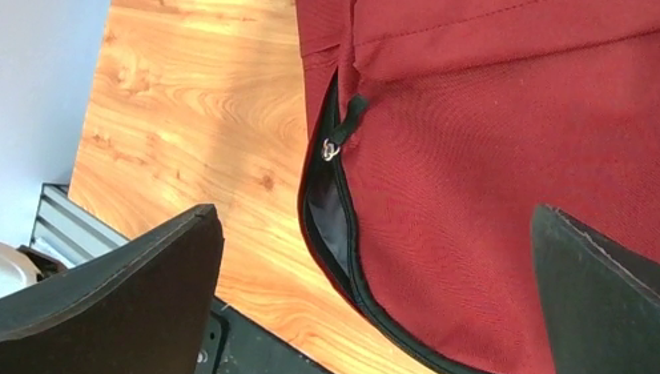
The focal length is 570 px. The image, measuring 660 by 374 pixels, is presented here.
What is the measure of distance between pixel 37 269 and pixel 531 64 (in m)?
0.41

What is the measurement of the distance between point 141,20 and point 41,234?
12.44 inches

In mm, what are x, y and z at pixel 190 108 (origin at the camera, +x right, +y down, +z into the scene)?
(-137, -79, 579)

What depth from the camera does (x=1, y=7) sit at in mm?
667

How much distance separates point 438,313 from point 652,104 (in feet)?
0.47

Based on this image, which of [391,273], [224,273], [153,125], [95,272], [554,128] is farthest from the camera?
[153,125]

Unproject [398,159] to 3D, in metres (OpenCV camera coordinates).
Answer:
(0.041, -0.017, 0.336)

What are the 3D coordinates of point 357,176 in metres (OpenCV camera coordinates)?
(0.018, -0.007, 0.365)

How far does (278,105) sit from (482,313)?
0.943 feet

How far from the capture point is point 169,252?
4.65 inches

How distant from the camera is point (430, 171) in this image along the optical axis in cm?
31.6

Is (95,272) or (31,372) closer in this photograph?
(31,372)

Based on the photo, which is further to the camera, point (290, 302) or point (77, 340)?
point (290, 302)

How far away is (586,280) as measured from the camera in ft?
0.35

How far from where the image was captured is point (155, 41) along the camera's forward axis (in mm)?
632

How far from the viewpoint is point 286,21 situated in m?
0.49

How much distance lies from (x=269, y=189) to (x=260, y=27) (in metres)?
0.15

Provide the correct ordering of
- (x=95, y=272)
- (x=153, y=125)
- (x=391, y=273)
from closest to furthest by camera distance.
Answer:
(x=95, y=272), (x=391, y=273), (x=153, y=125)

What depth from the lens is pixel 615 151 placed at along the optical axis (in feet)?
0.84

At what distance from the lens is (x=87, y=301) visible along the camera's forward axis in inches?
3.52

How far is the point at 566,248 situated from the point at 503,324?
0.14 meters

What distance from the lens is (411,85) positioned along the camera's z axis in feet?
1.12

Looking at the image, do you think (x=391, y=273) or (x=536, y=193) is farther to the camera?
(x=391, y=273)
